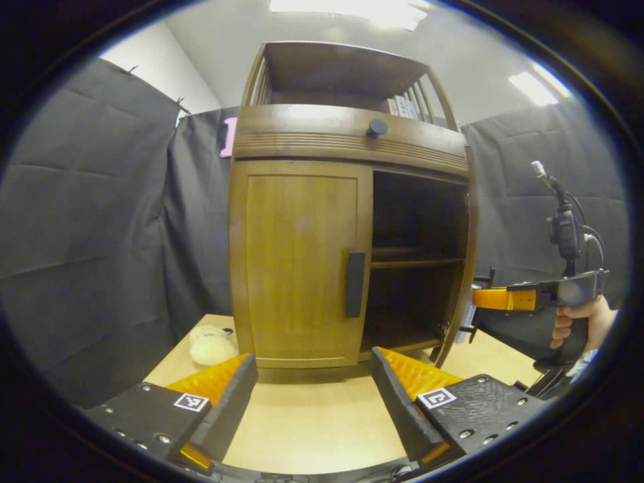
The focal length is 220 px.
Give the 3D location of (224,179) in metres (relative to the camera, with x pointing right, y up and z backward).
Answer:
(-0.583, 0.431, -1.152)

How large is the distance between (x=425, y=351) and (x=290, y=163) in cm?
77.4

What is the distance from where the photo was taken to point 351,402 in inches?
15.81

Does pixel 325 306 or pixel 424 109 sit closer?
pixel 325 306

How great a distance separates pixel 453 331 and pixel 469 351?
9.94 inches

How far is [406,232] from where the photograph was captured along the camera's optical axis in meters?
0.840

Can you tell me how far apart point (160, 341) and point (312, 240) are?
4.241 ft

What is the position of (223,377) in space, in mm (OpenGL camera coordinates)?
(-61, -98, -99)

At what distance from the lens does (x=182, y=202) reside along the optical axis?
3.683ft

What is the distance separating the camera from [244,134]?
37.5 centimetres

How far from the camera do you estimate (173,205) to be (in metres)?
1.112

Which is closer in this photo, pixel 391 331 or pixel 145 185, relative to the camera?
pixel 391 331

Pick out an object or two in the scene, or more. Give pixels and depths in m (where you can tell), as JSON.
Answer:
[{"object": "pale wooden table", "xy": [312, 422]}, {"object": "dark shelves", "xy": [416, 261], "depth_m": 0.482}, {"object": "shoe cabinet", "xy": [345, 221], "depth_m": 0.426}]

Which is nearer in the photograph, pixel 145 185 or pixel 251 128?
pixel 251 128

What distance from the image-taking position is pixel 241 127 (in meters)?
0.374

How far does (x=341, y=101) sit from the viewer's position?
0.737 m

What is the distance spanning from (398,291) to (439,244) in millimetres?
346

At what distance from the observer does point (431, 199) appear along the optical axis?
0.662 m
